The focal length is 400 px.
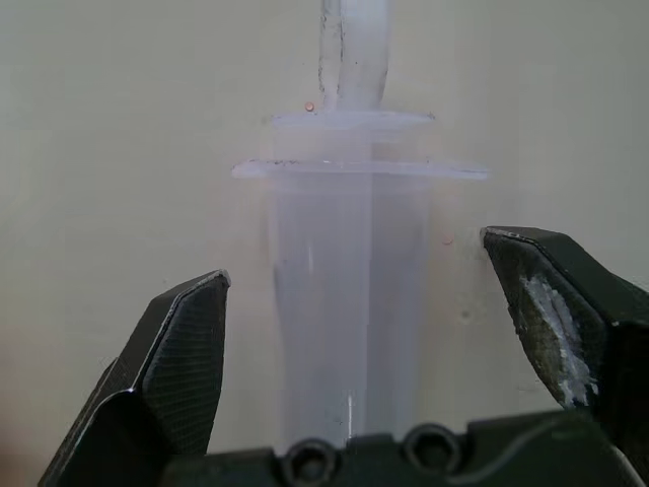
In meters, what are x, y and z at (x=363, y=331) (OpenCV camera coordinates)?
(0.011, 0.022, 0.099)

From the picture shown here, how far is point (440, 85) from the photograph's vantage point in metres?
0.10

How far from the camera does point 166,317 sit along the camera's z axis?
74 millimetres

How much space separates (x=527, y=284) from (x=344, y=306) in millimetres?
41

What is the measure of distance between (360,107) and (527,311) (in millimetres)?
56

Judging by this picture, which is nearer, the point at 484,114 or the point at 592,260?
the point at 592,260

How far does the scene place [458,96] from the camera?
102 millimetres

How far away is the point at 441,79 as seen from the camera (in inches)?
3.95

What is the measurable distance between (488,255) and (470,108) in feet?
0.13

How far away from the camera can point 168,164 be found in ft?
0.39

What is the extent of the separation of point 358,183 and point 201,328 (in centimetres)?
4.6

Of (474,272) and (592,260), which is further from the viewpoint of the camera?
(474,272)

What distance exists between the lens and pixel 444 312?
0.11 m

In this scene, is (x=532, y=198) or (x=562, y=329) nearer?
(x=562, y=329)

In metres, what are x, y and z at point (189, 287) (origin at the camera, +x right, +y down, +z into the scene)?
(-0.027, 0.009, 0.084)

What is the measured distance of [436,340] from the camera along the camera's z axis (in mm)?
109

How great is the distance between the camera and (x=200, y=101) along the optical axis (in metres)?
0.12

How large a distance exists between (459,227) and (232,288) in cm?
6.7

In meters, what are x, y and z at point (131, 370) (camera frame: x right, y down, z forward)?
(-0.030, 0.020, 0.064)

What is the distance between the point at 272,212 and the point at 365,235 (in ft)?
0.08

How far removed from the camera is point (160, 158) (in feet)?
0.39
